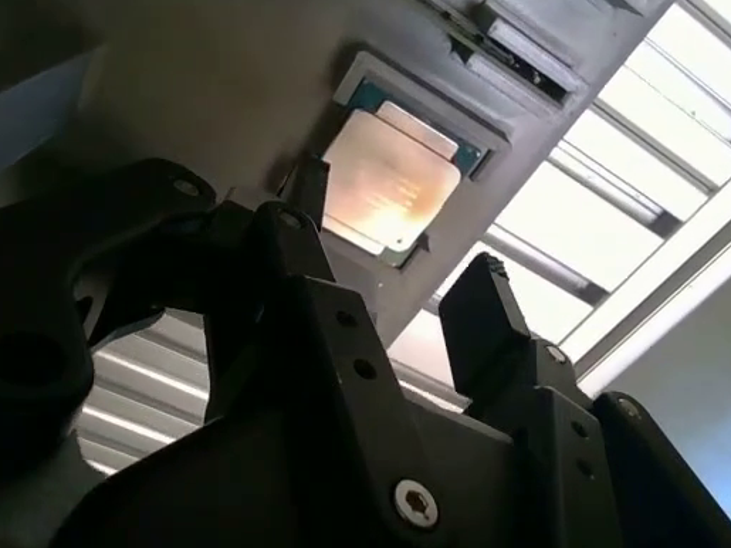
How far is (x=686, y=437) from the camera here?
5.069ft

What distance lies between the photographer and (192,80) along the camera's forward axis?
0.587 ft

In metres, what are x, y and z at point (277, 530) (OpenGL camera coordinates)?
(-0.010, -0.029, -0.064)

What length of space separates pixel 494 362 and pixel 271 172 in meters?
0.107

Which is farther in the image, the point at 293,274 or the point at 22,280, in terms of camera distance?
the point at 293,274

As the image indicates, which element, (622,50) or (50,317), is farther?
(622,50)

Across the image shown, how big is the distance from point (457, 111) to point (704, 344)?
1.442 m

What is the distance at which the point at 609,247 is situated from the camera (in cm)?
22.2

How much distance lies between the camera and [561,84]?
155 mm

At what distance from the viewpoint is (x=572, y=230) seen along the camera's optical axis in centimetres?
21.7

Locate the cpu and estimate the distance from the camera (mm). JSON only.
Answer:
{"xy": [385, 186], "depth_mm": 183}

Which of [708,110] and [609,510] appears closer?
[609,510]

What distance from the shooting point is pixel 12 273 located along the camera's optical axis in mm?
71

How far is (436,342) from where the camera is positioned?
249mm

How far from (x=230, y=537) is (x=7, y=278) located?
42 mm

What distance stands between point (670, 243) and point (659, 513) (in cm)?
15.6

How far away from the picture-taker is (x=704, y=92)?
0.187 metres

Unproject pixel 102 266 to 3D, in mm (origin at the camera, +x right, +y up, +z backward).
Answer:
(-40, 1, -86)
